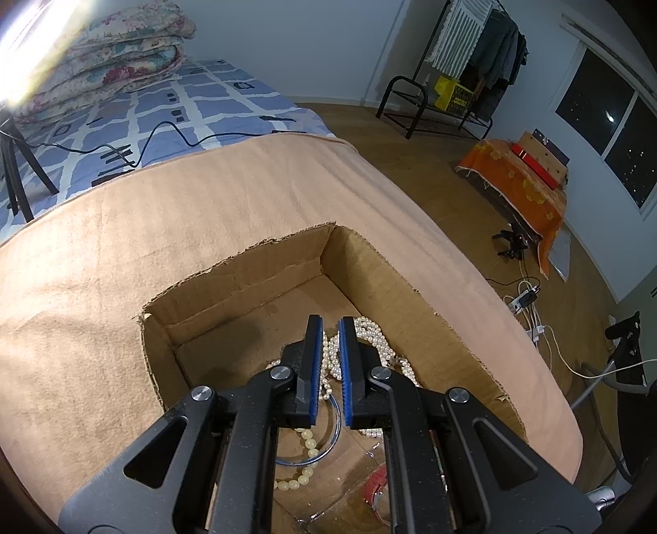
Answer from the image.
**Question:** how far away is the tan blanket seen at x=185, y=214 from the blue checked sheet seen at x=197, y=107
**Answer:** 40.1 cm

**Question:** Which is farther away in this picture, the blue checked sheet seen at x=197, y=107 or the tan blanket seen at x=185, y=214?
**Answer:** the blue checked sheet

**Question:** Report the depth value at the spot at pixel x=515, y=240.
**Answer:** 95.2 cm

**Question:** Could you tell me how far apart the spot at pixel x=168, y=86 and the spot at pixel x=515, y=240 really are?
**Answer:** 149.9 cm

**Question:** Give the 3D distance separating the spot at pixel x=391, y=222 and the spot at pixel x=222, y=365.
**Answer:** 26.3 cm

